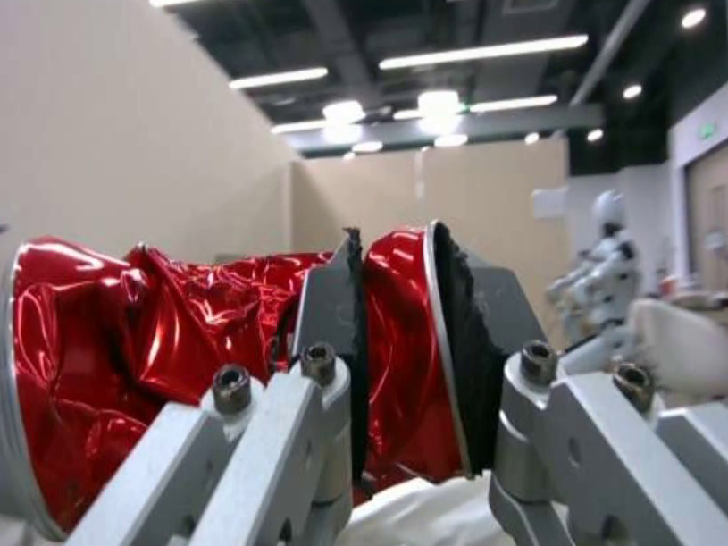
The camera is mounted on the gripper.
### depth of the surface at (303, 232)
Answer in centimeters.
400 cm

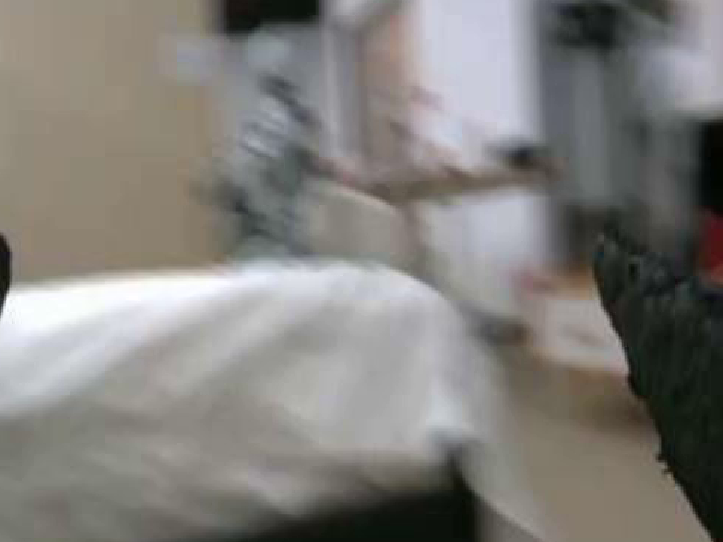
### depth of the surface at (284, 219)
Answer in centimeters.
285 cm

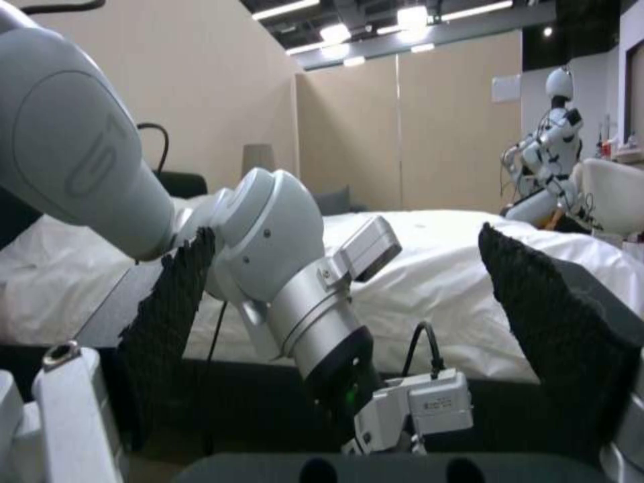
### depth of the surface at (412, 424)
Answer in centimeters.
38 cm

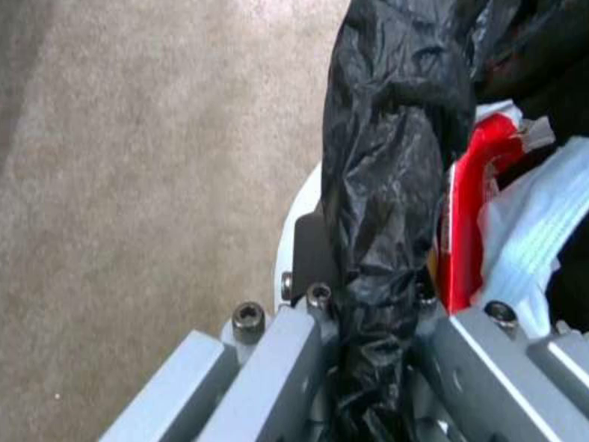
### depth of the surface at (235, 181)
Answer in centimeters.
56 cm

